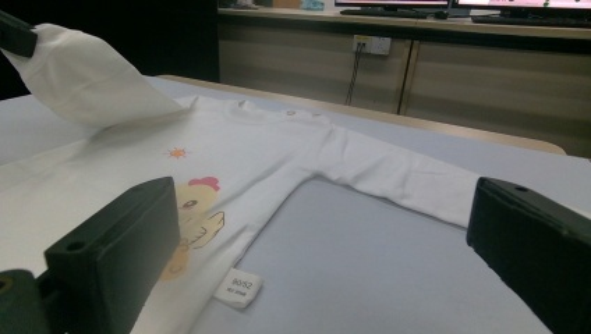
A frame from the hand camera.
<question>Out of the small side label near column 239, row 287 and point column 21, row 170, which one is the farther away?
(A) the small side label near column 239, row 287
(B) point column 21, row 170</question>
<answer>(B)</answer>
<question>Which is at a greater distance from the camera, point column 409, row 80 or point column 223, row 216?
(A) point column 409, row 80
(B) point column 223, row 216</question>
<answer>(A)</answer>
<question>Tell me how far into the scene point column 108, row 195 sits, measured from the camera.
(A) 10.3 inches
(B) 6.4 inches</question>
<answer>(A)</answer>
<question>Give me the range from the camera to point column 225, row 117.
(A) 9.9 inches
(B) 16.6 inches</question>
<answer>(B)</answer>
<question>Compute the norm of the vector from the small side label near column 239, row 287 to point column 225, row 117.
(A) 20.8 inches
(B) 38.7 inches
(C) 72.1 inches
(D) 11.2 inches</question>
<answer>(D)</answer>
